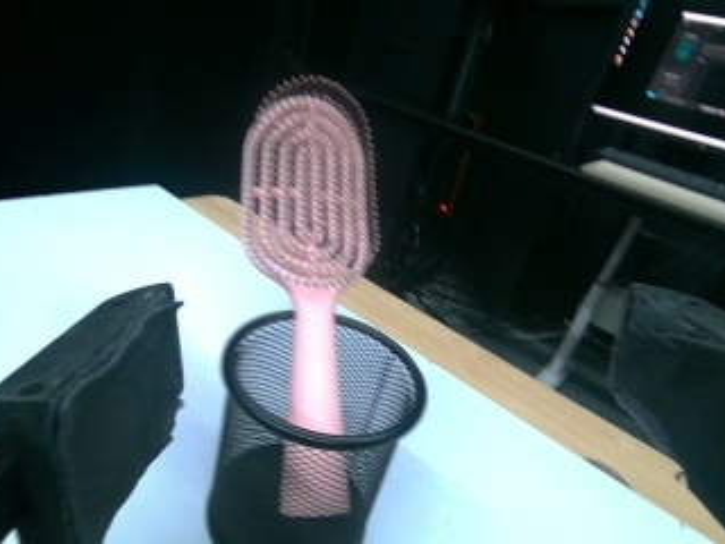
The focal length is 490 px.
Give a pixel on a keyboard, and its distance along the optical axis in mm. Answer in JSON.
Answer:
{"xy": [714, 187], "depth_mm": 1220}

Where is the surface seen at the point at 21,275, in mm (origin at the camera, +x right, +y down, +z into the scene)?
(-263, 3, 373)

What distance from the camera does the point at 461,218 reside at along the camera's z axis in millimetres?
2015

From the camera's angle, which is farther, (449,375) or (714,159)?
(714,159)

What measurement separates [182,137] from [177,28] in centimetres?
26.9

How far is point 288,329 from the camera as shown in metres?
0.24

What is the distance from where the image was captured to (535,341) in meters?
1.91

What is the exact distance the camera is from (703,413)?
72mm

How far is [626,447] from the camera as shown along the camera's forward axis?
1.344 ft

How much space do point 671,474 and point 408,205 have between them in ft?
4.53

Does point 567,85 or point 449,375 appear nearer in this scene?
point 449,375

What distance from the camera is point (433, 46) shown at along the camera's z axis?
140.4cm

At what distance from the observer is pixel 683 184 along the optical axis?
122.5cm

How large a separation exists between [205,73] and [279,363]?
1236 millimetres

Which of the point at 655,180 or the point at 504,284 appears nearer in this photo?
the point at 655,180

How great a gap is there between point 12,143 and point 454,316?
1493 millimetres

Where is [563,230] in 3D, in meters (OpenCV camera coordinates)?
(0.697, -0.146, 1.720)

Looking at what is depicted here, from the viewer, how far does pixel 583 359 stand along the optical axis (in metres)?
1.89
